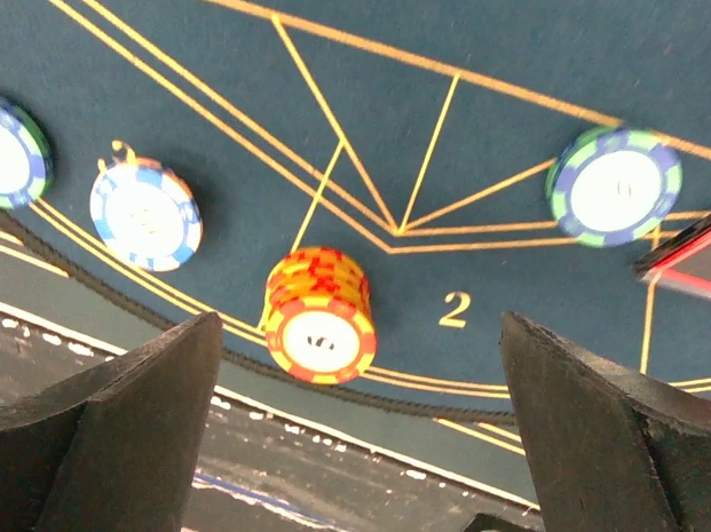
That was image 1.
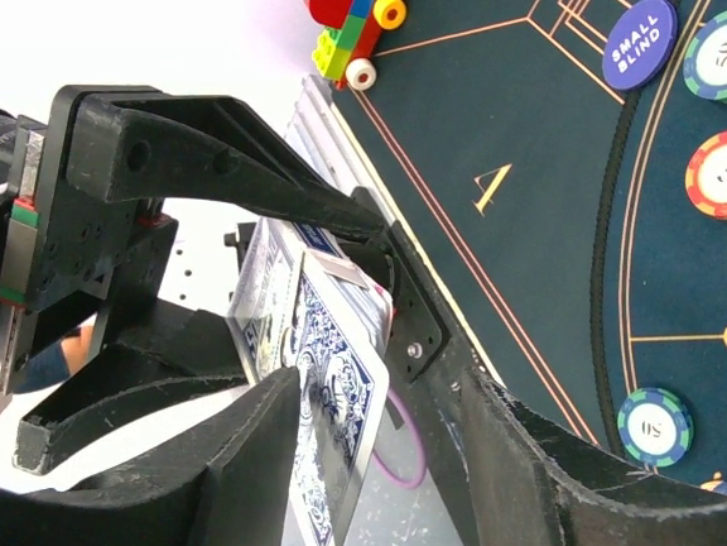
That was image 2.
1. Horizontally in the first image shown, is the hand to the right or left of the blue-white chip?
Right
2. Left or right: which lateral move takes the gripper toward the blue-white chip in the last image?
Right
